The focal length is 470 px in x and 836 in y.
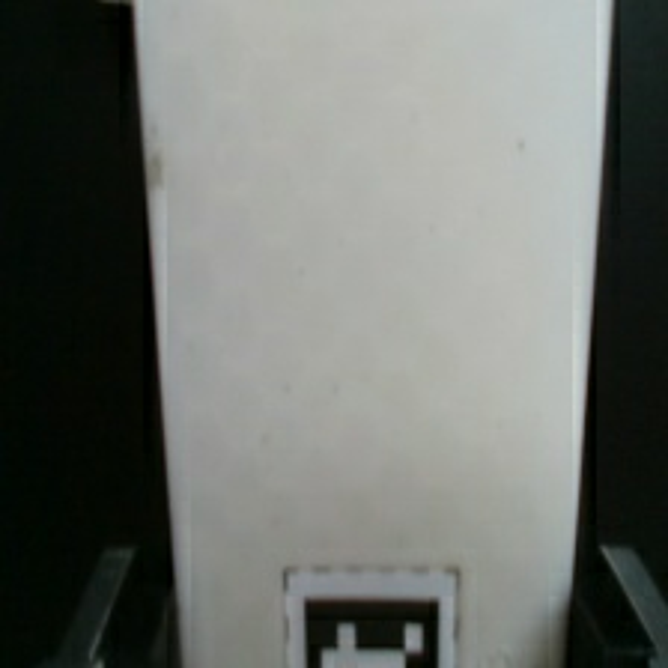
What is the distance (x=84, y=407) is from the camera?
0.23m

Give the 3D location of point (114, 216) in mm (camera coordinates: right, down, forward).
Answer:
(-104, -29, 220)

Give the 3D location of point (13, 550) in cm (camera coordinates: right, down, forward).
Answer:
(-16.6, 6.4, 24.1)

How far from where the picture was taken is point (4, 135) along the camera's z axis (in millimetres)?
211

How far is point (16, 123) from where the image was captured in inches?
8.30

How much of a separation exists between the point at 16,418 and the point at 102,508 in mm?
47

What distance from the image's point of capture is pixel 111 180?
8.55 inches

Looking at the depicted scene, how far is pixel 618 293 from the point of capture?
24.0 centimetres

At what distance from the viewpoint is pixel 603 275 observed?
23.8 centimetres

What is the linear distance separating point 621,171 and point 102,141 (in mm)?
246

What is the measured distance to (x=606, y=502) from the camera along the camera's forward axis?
25.5cm

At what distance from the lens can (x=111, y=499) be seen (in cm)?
24.1

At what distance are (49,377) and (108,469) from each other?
0.04m

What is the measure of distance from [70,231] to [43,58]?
44 millimetres

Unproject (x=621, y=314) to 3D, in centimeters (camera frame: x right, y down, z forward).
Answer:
(14.5, -0.4, 24.2)

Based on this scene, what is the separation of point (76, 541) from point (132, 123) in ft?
0.41

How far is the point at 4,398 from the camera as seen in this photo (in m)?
0.23

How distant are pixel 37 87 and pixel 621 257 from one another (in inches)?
11.03
